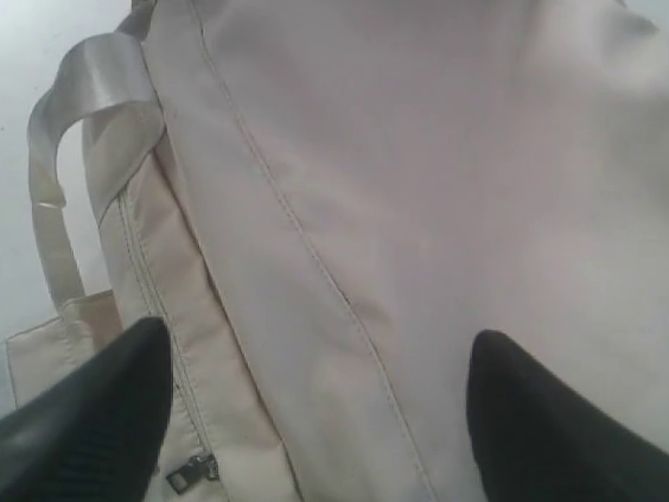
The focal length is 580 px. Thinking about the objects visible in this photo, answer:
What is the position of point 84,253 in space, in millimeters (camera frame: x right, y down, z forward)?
(-168, 1, 394)

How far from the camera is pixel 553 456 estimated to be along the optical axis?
0.282ft

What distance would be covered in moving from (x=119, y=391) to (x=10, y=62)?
18.53 inches

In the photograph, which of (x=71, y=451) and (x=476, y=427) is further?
(x=476, y=427)

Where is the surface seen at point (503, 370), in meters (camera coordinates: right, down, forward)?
(0.029, 0.021, 0.104)

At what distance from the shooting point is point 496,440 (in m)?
0.11

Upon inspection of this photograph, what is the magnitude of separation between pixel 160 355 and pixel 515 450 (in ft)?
0.21

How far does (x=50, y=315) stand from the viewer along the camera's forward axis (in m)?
0.38

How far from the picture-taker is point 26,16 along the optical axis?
48.6cm

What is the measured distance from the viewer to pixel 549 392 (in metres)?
0.10

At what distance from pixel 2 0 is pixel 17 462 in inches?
21.60

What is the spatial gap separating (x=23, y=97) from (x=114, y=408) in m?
0.44

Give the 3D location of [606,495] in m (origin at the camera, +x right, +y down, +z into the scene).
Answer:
(0.032, 0.028, 0.071)

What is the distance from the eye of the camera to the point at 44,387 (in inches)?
14.04

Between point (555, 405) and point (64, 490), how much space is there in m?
0.07

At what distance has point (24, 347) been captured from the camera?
1.202 ft

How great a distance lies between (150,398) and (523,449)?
64 mm

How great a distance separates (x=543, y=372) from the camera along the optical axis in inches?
3.93

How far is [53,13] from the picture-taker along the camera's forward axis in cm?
48.8
